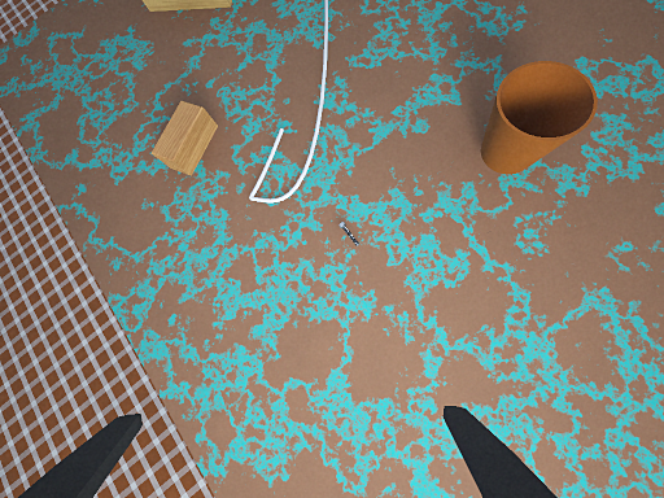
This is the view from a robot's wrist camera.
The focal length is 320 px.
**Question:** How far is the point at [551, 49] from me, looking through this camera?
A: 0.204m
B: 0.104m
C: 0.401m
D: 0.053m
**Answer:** C

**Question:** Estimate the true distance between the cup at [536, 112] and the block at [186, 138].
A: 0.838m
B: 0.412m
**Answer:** B

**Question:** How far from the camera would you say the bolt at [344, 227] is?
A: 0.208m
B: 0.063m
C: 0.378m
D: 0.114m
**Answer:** C

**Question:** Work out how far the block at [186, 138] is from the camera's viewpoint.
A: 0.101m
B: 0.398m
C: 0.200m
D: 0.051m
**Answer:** B

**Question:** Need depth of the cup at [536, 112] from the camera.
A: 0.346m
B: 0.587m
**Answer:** A

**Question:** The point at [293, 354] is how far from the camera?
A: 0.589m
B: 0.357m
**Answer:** B

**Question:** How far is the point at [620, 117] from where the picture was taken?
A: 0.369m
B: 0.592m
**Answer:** A

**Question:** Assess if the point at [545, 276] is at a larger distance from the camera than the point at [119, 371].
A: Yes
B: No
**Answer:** B

